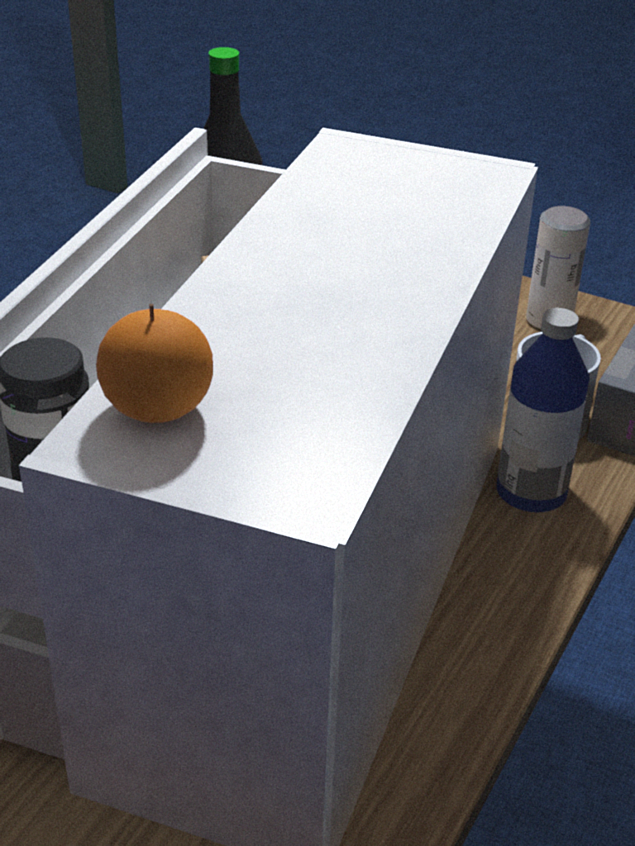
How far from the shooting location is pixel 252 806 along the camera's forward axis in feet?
2.64

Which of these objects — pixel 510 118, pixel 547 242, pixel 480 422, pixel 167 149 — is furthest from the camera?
pixel 510 118

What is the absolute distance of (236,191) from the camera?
3.673 feet

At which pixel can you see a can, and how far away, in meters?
(557, 262), 1.323 meters

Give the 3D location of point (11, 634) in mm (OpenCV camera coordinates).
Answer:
(-213, 147, 852)

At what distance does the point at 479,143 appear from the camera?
357.3cm

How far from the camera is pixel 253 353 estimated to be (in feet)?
2.60

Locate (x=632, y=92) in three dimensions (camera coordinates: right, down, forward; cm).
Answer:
(100.7, -105.5, 391.5)

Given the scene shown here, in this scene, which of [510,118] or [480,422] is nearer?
[480,422]

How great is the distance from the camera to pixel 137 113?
3.69 m

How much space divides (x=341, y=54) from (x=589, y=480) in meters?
3.23

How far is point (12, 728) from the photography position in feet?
2.90

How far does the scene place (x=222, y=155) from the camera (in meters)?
1.25

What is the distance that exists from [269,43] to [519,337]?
3.10 meters

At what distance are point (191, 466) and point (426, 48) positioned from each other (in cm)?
376.1

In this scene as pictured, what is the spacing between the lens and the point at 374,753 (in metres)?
0.90

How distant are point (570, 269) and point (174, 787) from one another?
0.75 metres

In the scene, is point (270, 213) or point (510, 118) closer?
point (270, 213)
